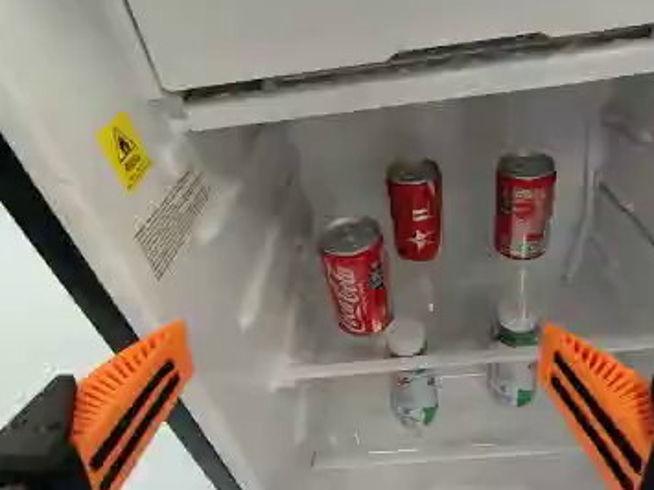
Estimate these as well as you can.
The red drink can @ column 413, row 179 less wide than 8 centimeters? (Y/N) Y
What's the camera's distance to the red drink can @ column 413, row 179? roughly 44.1 centimeters
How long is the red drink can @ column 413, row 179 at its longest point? roughly 10.8 centimeters
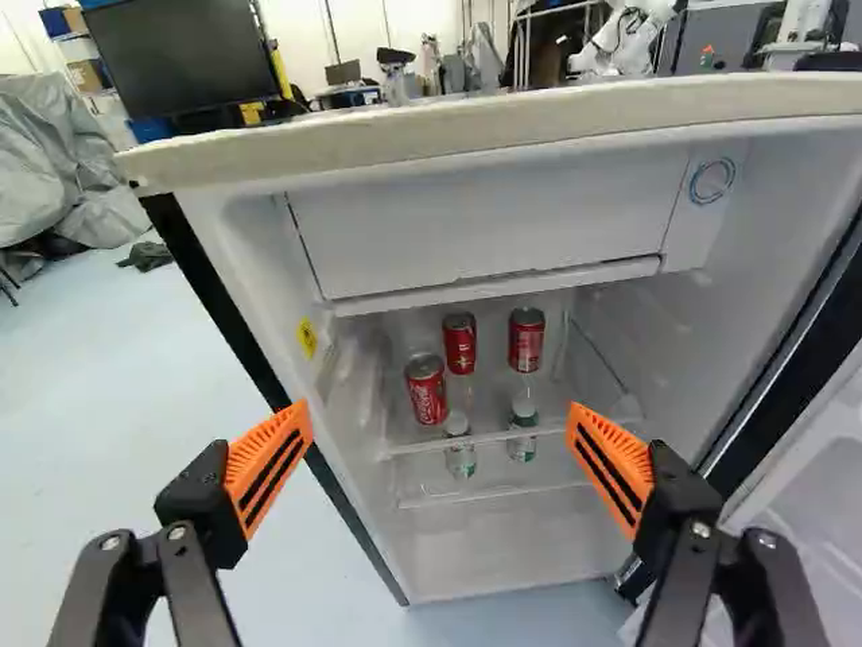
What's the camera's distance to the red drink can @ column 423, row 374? roughly 44.6 centimeters
